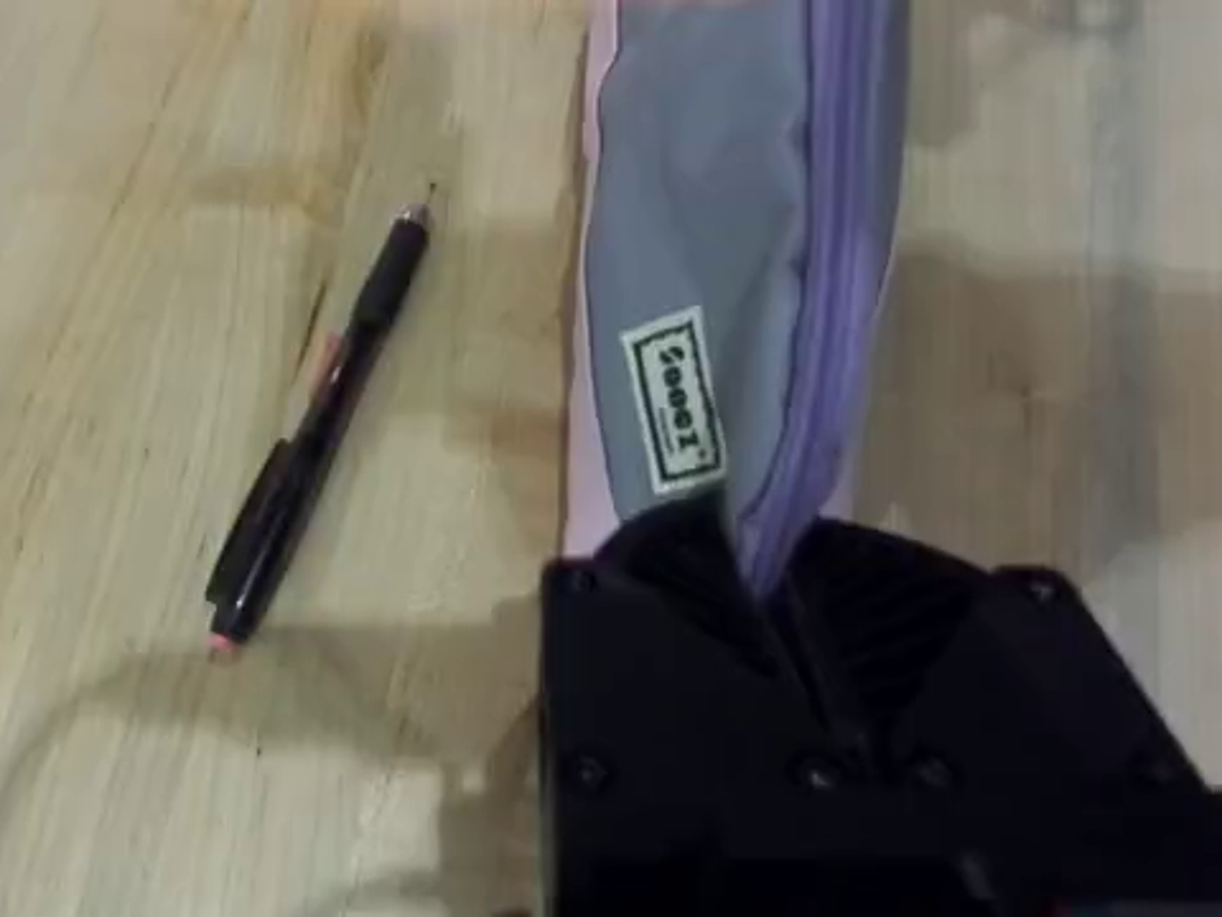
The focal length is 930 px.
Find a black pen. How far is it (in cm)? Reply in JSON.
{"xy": [316, 436], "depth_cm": 25.0}
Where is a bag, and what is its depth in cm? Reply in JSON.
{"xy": [739, 281], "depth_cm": 18.5}
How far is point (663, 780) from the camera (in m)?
0.11
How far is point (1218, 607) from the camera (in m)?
0.26
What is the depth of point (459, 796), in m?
0.23
